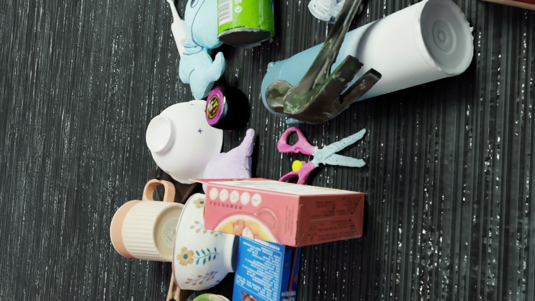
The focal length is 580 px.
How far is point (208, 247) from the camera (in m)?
0.656
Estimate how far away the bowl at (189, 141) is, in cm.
78.4
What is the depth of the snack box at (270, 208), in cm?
53.9
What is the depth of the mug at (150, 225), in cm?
81.9
